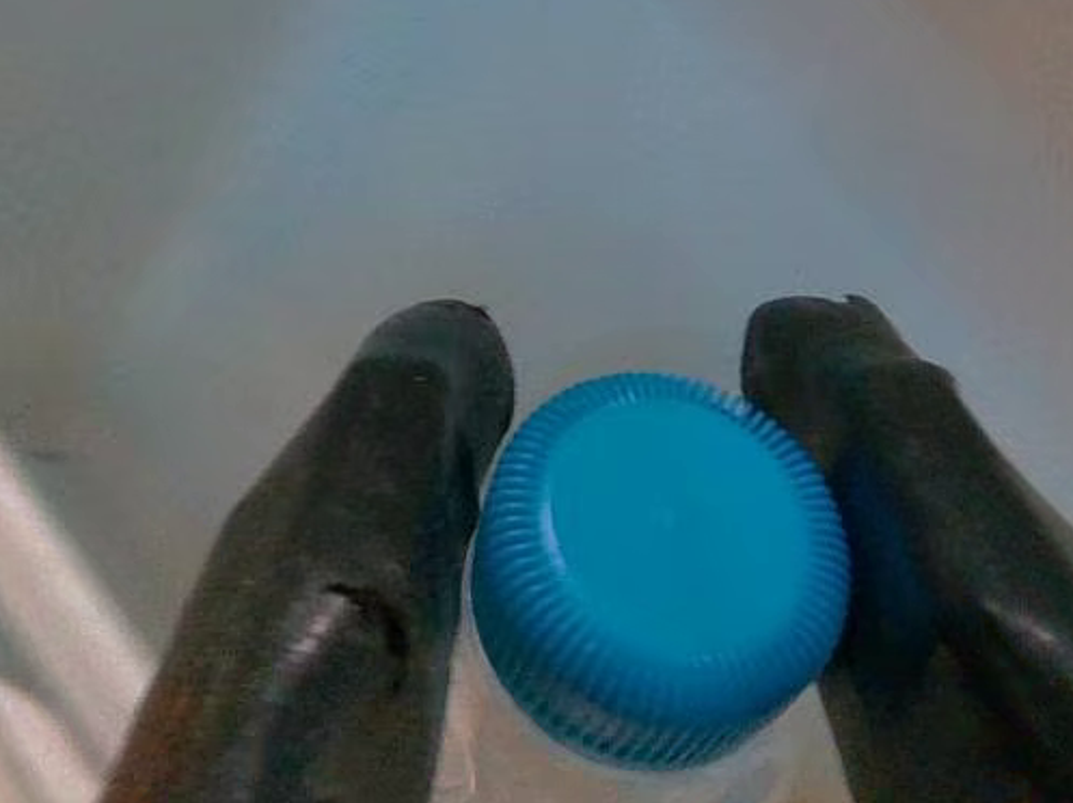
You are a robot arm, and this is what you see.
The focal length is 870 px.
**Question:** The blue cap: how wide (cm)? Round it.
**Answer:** ~3cm

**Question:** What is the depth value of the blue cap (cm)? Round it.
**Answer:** ~7cm

